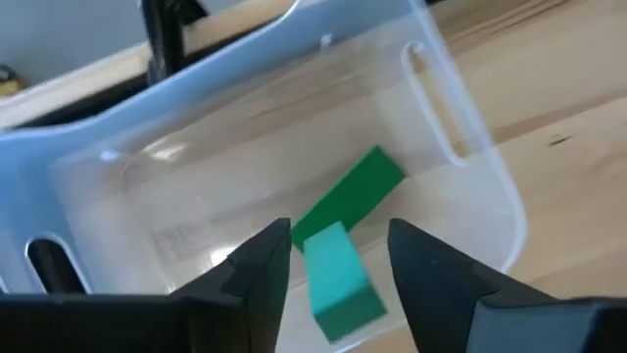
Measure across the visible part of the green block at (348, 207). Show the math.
Physical size: about 2.4 cm
Edge pixels: (331, 190), (360, 219)
Size in the image = sqrt((360 - 331)^2 + (219 - 190)^2) = 41 px
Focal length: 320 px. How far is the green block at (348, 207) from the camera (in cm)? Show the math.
Depth = focal length * physical size / size in the image = 320 * 2.4 / 41 = 18.7 cm
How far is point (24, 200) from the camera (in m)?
0.20
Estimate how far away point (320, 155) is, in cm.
20.3
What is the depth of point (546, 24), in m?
0.20
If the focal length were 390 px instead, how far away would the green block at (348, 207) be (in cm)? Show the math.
Depth = focal length * physical size / size in the image = 390 * 2.4 / 41 = 22.8 cm
